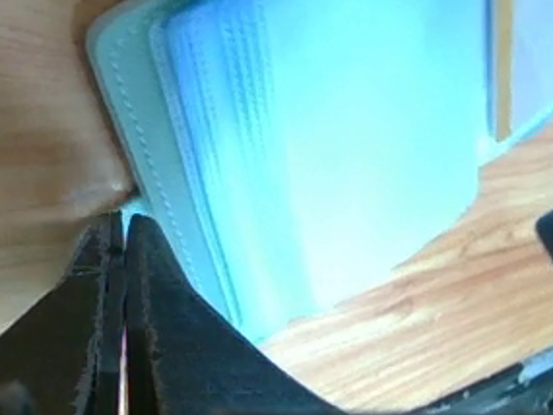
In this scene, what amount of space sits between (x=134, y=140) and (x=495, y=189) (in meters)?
0.146

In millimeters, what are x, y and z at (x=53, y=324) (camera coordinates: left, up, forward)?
(25, -13, 92)

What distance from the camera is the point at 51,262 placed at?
0.498 feet

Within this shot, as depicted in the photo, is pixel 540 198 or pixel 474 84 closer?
pixel 474 84

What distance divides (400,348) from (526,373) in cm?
11.4

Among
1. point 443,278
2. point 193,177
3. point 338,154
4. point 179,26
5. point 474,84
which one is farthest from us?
point 443,278

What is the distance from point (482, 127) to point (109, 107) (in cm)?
10.4

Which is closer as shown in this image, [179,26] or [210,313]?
[210,313]

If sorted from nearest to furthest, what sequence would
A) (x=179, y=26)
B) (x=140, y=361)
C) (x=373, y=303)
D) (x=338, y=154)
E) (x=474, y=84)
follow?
(x=140, y=361) < (x=179, y=26) < (x=338, y=154) < (x=474, y=84) < (x=373, y=303)

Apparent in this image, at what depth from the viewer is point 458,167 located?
0.210 metres

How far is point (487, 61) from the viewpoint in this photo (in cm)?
19.5

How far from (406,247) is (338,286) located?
0.021 meters

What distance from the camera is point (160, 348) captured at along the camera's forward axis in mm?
87

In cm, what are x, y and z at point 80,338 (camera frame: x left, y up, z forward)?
(2.1, -1.4, 8.9)

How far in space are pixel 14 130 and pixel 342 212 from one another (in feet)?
0.261

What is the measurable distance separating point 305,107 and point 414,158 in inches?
1.70

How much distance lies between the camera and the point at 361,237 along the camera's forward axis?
0.645 feet

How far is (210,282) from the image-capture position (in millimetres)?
174

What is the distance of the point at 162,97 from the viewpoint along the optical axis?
13.8 centimetres

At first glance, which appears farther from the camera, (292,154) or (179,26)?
(292,154)

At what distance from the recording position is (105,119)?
0.142m

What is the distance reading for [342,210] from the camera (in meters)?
0.185

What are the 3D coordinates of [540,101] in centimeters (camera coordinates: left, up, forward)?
(-6.5, 2.7, 22.4)
